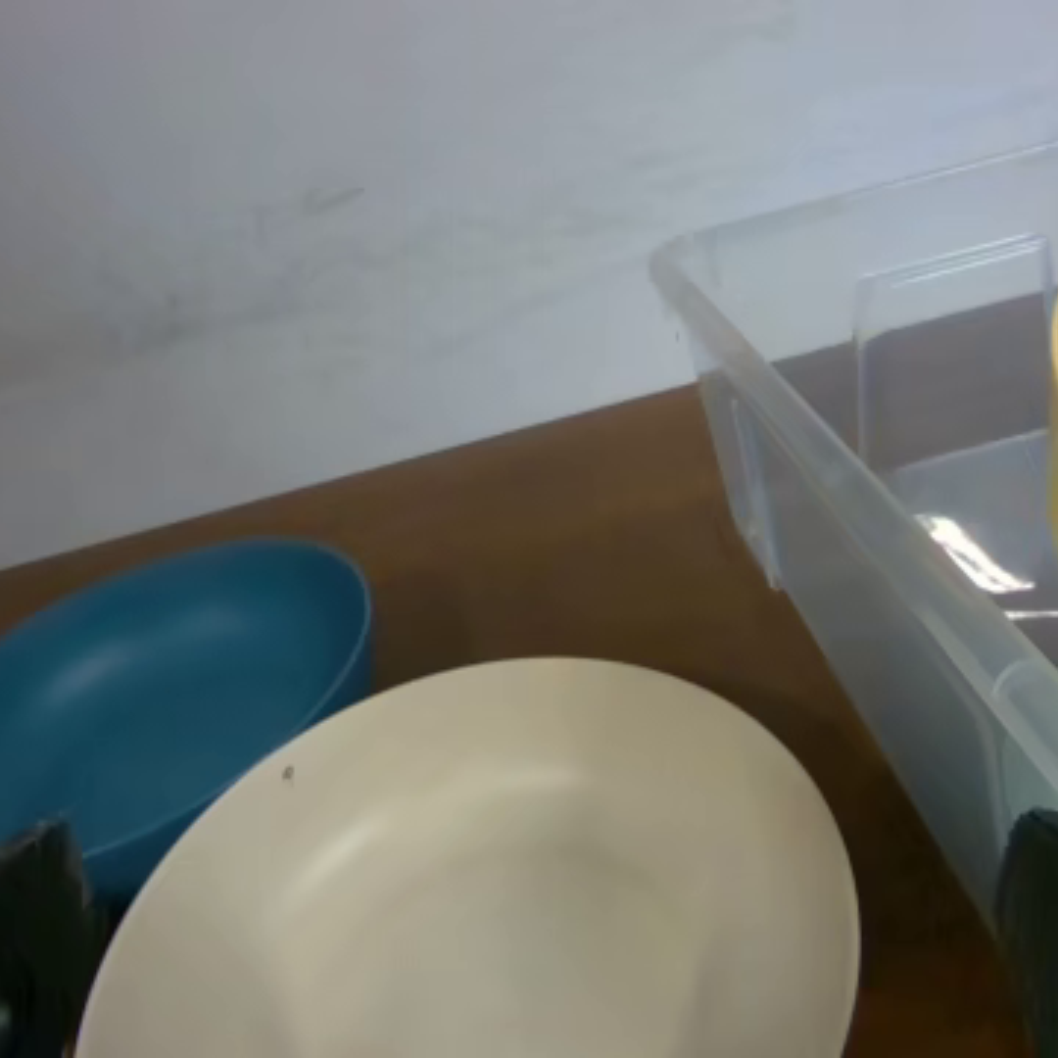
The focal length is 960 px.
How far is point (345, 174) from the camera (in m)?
0.537
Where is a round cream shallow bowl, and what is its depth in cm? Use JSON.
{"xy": [524, 871], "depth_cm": 31.3}
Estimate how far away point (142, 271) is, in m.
0.545
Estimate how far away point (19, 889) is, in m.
0.083
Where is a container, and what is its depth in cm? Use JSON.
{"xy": [862, 304], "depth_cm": 43.7}
